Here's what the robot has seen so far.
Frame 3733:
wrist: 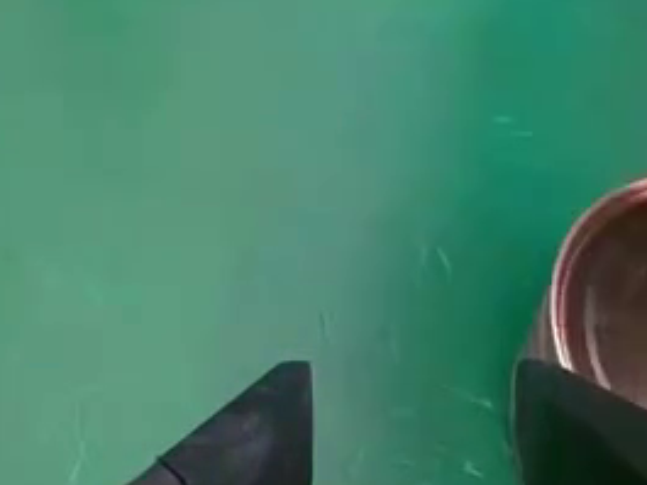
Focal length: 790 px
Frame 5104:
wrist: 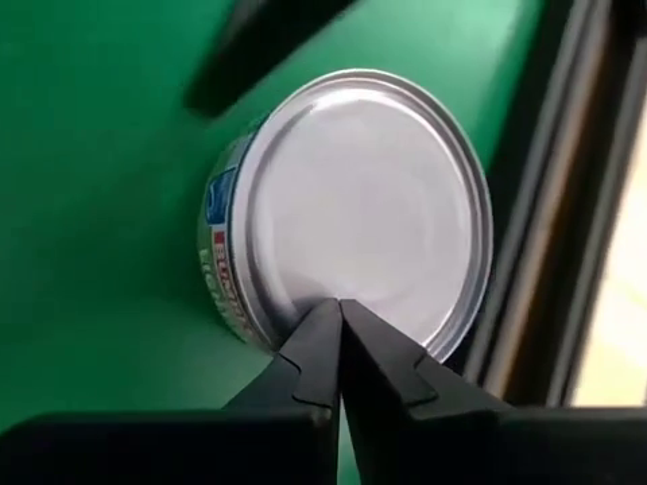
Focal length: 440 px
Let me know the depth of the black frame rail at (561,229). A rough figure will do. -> Around 23cm
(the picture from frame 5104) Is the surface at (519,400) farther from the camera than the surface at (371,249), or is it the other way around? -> The surface at (519,400)
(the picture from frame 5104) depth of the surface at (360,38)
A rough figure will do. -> Around 16cm
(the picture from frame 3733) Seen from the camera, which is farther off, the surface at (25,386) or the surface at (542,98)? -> The surface at (542,98)
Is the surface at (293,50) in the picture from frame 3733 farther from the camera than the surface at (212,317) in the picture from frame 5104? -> Yep
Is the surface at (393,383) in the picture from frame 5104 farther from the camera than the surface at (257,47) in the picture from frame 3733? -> Nope
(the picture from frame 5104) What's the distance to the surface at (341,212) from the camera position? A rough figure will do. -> Around 12cm
